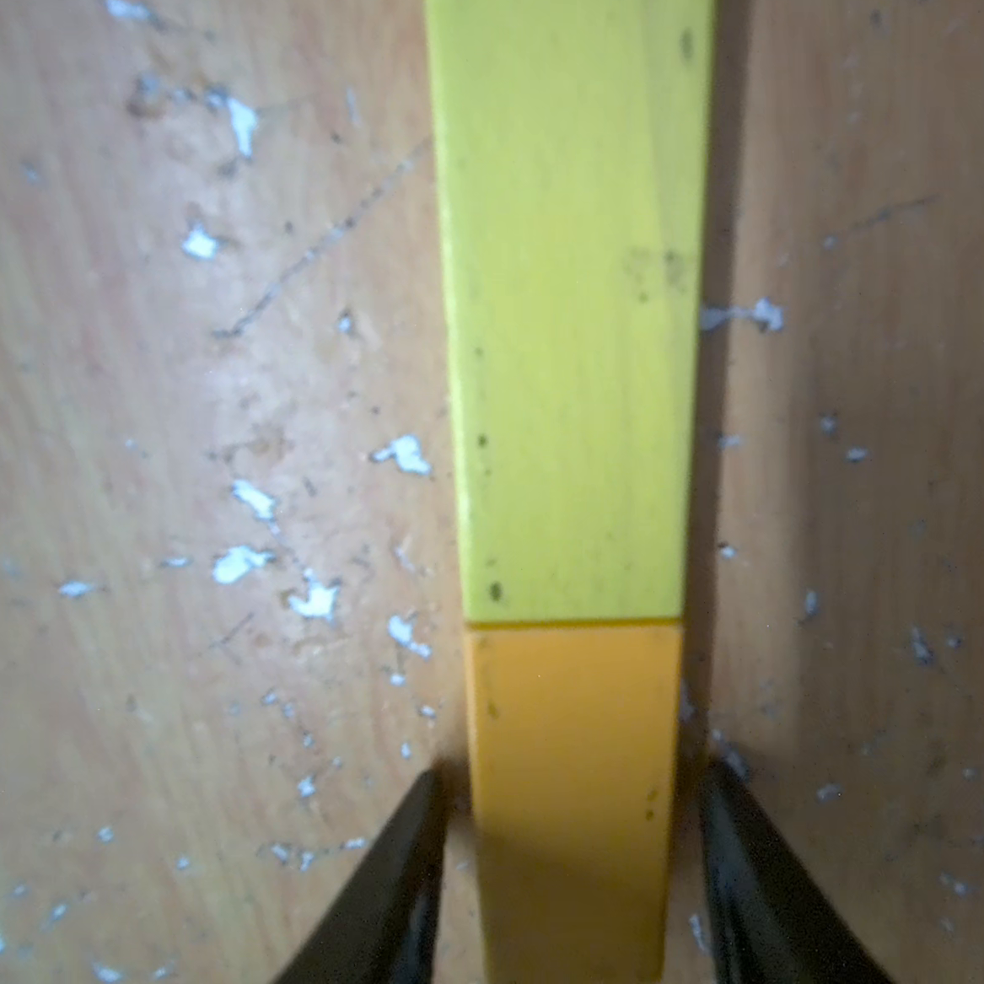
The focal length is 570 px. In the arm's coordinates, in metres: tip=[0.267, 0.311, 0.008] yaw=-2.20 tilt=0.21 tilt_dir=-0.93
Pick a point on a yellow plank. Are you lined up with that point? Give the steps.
Yellow plank: pixel (572, 324)
Spot straight below the gripper: (561, 796)
Offset right in the picture ≈ 0.000 m
Offset up in the picture ≈ 0.072 m
Picture right, in the arm's axes = (cos(yaw), sin(yaw)) = (cos(-2.20), sin(-2.20)) = (-0.589, -0.808)
Picture up, in the arm's axes = (-sin(yaw), cos(yaw)) = (0.808, -0.589)
Move = offset right × picture right + offset up × picture up = 0.000 × (-0.589, -0.808) + 0.072 × (0.808, -0.589) = (0.058, -0.042) m
Target = tip + move = (0.267, 0.311) + (0.058, -0.042) = (0.325, 0.269) m
Distance to move = √(0.058² + (-0.042)²) = 0.072 m
Lined up (within 0.02 m)? 0.072 ≥ 0.02, so no
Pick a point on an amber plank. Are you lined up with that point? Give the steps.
Amber plank: pixel (572, 762)
Spot straight below the gripper: (561, 796)
Offset right in the picture ≈ 0.000 m
Offset up in the picture ≈ 0.016 m
Picture right, in the arm's axes = (cos(yaw), sin(yaw)) = (cos(-2.20), sin(-2.20)) = (-0.589, -0.808)
Picture up, in the arm's axes = (-sin(yaw), cos(yaw)) = (0.808, -0.589)
Move = offset right × picture right + offset up × picture up = 0.000 × (-0.589, -0.808) + 0.016 × (0.808, -0.589) = (0.013, -0.009) m
Target = tip + move = (0.267, 0.311) + (0.013, -0.009) = (0.280, 0.302) m
Distance to move = √(0.013² + (-0.009)²) = 0.016 m
Lined up (within 0.02 m)? 0.016 < 0.02, so yes
